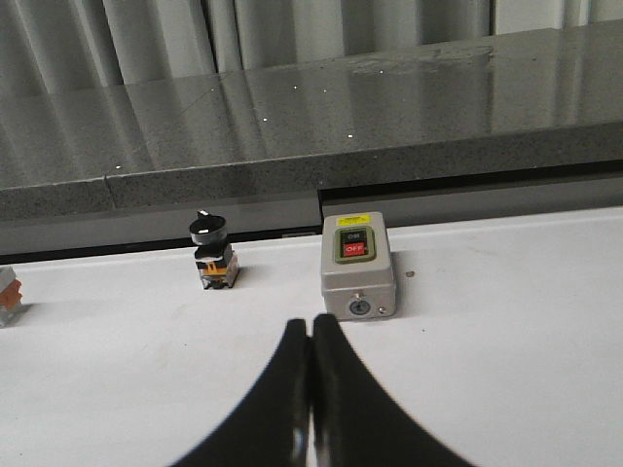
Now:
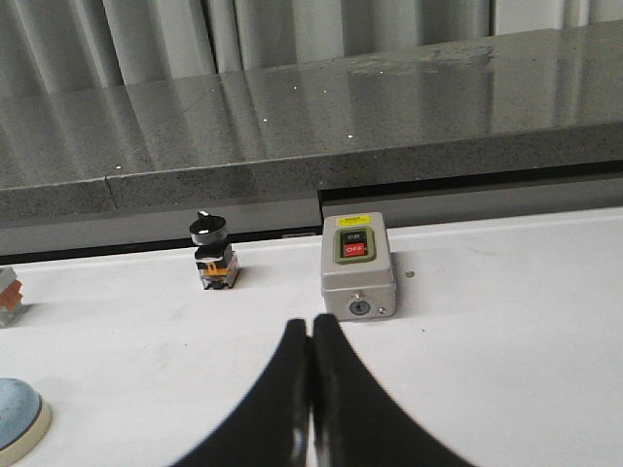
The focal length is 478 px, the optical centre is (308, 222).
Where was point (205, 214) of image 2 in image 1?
[205, 214]
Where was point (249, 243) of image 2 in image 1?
[249, 243]
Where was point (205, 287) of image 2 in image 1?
[205, 287]
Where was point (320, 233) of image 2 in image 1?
[320, 232]
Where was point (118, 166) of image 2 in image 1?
[117, 166]
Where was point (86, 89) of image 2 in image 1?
[86, 88]
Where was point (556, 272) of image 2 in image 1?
[556, 272]
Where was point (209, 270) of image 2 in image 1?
[209, 270]
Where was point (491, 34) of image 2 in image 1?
[491, 34]
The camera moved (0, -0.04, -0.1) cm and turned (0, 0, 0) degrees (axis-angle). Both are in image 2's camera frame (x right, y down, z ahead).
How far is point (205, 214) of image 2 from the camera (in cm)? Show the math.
Match in image 1: (205, 214)
Lens distortion: small
Corrected for the turn = (205, 214) rotated by (0, 0, 0) degrees = (205, 214)
Parallax in x = 205 - 205 = 0 px, too small to triangulate
Depth by eye ≈ 45.1 cm
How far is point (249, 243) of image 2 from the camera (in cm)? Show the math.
Match in image 1: (249, 243)
Lens distortion: small
Corrected for the turn = (249, 243) rotated by (0, 0, 0) degrees = (249, 243)
Parallax in x = 249 - 249 = 0 px, too small to triangulate
Depth by eye ≈ 53.7 cm
